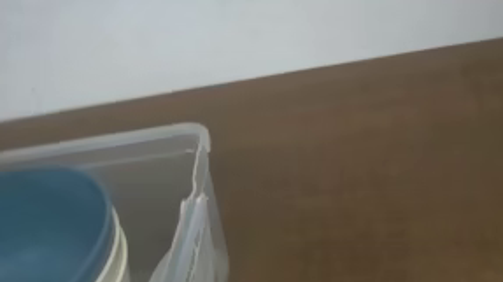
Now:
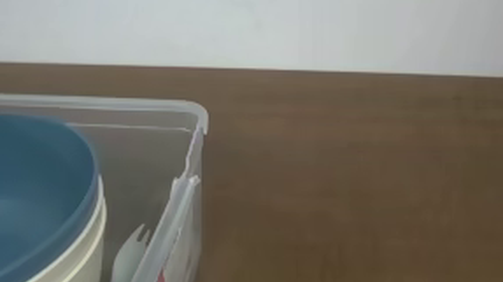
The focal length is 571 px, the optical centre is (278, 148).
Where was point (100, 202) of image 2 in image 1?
[118, 235]
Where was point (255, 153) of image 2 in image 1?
[269, 160]
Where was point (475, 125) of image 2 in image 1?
[485, 90]
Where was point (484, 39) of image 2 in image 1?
[480, 2]
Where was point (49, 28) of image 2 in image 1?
[55, 77]
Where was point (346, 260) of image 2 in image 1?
[373, 249]
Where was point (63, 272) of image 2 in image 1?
out of view
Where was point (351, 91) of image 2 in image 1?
[356, 81]
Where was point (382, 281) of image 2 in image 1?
[413, 264]
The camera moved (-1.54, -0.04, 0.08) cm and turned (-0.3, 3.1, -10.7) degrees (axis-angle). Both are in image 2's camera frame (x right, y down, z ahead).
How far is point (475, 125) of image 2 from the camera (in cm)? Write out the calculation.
Same point in image 1: (485, 90)
Lens distortion: small
Without the rotation = (485, 90) rotated by (0.3, -3.1, 10.7) degrees = (458, 124)
Shift in x = 458 - 475 = -17 px
Pixels from centre = 458 - 278 = 180 px
Depth = (focal length * move right - pixels from centre * move ahead) / shift = (571 * (-1.54) - 180 * 0.08) / (-17) = (-879.34 - 14.4) / (-17) = -893.74 / (-17) = 52.6 cm
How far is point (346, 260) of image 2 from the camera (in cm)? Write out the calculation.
Same point in image 1: (373, 249)
Lens distortion: small
Without the rotation = (373, 249) rotated by (0.3, -3.1, 10.7) degrees = (322, 258)
Shift in x = 322 - 346 = -24 px
Pixels from centre = 322 - 278 = 44 px
Depth = (focal length * move right - pixels from centre * move ahead) / shift = (571 * (-1.54) - 44 * 0.08) / (-24) = (-879.34 - 3.52) / (-24) = -882.86 / (-24) = 36.8 cm
